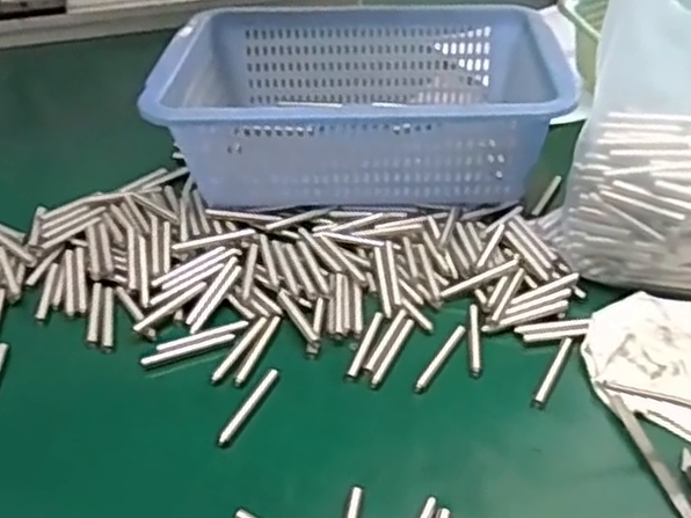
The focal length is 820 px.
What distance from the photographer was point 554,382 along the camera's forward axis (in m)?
0.497

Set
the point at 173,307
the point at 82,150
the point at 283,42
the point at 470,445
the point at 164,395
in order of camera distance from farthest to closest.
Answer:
1. the point at 82,150
2. the point at 283,42
3. the point at 173,307
4. the point at 164,395
5. the point at 470,445

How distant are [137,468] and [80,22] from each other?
0.643 meters

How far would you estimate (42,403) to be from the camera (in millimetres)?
512

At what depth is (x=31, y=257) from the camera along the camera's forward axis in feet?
2.024

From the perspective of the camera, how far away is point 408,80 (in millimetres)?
770

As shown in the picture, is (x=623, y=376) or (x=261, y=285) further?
(x=261, y=285)

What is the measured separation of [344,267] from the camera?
584 mm

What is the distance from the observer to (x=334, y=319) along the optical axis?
550mm

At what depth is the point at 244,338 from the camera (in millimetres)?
541

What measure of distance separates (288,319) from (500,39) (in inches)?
13.65

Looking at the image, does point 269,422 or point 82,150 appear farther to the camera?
point 82,150

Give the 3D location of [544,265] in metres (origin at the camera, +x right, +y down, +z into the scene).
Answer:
(0.140, 0.005, 0.571)

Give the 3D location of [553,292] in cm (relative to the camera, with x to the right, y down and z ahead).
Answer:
(13.9, 2.3, 54.5)

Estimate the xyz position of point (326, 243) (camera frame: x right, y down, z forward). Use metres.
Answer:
(-0.014, -0.011, 0.603)

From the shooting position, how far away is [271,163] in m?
0.614

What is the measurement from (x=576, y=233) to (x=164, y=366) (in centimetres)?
28.7

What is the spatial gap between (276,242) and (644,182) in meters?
0.262

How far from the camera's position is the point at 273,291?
56.9cm

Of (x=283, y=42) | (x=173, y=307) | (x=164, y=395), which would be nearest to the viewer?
(x=164, y=395)

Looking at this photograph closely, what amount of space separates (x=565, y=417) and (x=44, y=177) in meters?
0.740

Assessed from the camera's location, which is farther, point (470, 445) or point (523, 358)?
point (523, 358)

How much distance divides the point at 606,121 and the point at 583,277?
0.353ft
